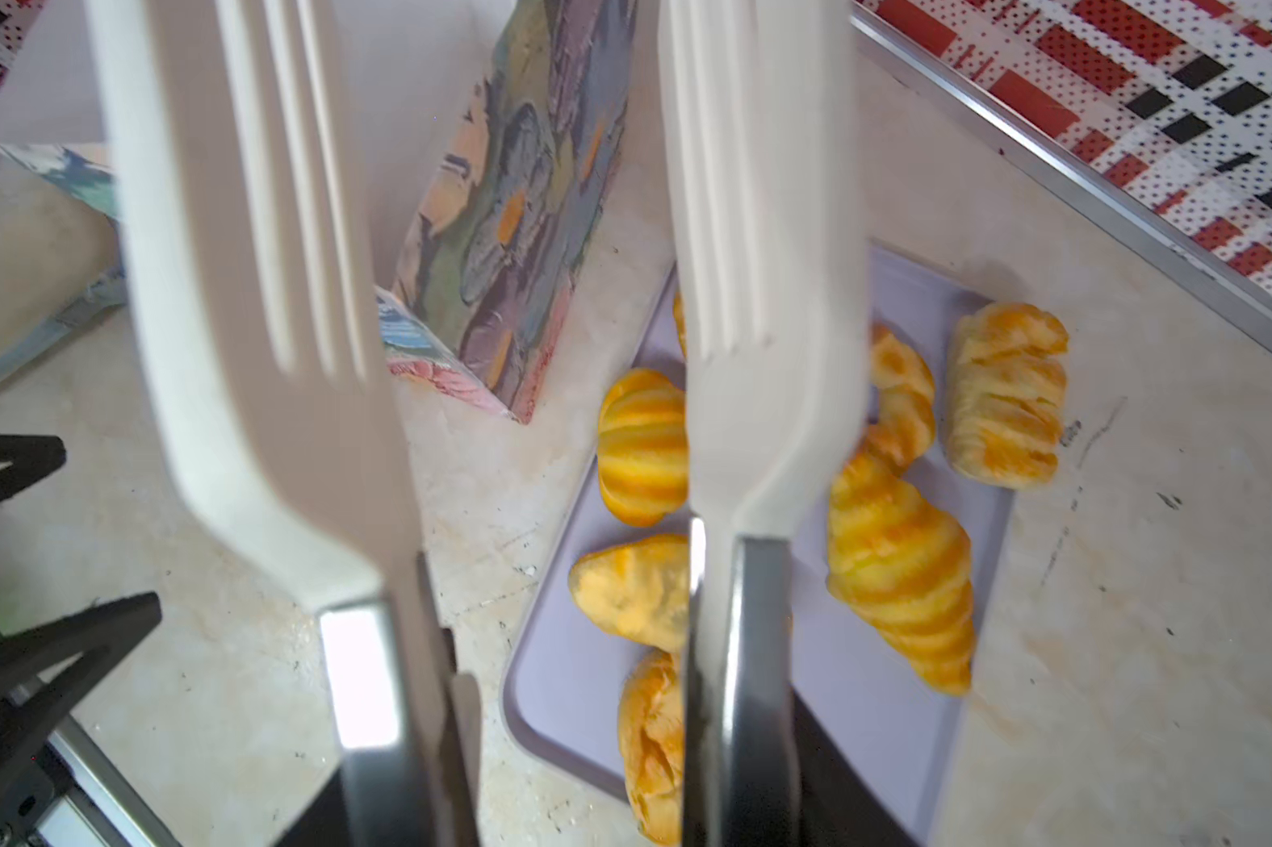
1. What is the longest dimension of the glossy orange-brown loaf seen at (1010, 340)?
Approx. 10.9 centimetres
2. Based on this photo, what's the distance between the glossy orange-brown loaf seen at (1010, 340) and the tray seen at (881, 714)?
Approx. 23.5 centimetres
